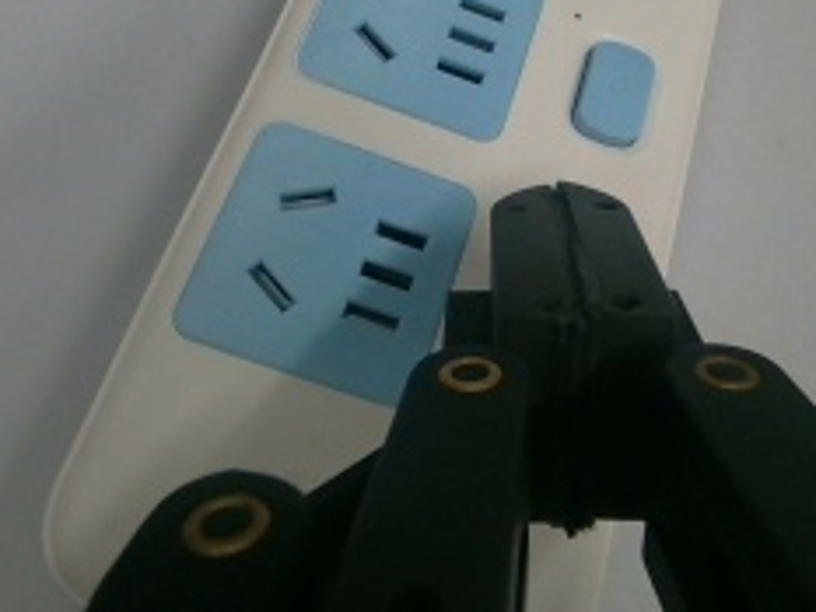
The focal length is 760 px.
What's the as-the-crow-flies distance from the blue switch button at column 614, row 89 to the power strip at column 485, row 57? About 2 centimetres
